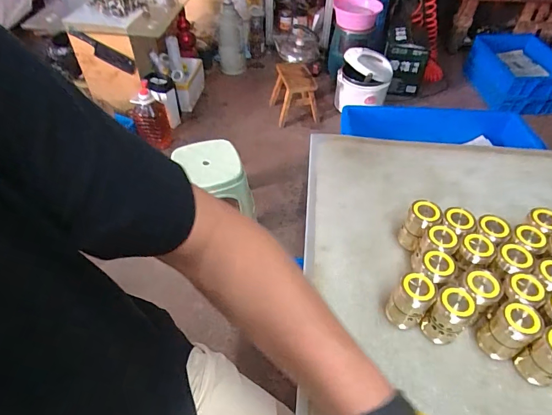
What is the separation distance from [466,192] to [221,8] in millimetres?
1901

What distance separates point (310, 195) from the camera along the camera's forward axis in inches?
22.71

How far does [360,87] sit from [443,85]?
0.641 m

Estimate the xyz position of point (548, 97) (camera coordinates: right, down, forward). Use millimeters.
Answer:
(1427, -576, 1934)

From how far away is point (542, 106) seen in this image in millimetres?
1991

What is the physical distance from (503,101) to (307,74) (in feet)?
3.633

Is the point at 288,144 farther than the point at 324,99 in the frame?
No

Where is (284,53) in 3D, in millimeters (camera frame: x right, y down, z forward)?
(52, -927, 2230)

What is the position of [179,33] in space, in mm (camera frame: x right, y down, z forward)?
(-512, -923, 1967)

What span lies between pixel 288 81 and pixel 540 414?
1.687 metres

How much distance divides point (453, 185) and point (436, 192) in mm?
33

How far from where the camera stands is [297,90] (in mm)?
1849

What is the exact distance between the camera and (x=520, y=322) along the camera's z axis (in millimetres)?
363

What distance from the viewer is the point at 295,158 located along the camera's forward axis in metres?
1.841

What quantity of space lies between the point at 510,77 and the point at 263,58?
1445 millimetres

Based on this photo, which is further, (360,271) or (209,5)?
(209,5)

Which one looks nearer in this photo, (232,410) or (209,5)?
(232,410)

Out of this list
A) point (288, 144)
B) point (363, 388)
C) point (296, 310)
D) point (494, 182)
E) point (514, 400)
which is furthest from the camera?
point (288, 144)

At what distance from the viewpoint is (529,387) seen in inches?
14.77

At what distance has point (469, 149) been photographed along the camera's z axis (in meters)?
0.635

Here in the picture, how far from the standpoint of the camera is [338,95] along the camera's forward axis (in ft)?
6.424

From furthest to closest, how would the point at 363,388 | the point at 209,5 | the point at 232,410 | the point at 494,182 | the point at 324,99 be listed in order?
the point at 324,99
the point at 209,5
the point at 494,182
the point at 232,410
the point at 363,388

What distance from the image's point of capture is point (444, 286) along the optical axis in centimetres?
39.3
